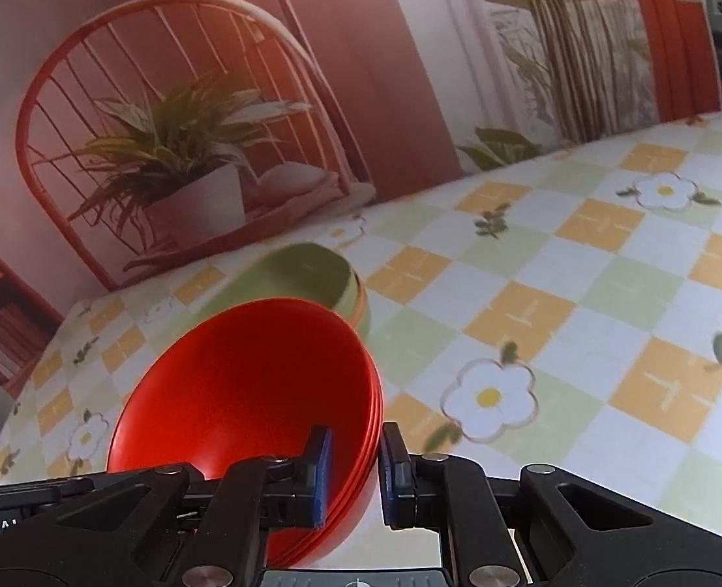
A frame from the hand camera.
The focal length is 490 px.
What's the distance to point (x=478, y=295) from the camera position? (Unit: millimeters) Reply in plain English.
The camera sees point (x=478, y=295) at a depth of 341 millimetres.
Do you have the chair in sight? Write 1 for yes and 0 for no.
1
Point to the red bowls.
(x=251, y=386)
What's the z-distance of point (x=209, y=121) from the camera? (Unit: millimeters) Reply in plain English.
The camera sees point (x=209, y=121) at a depth of 540 millimetres.
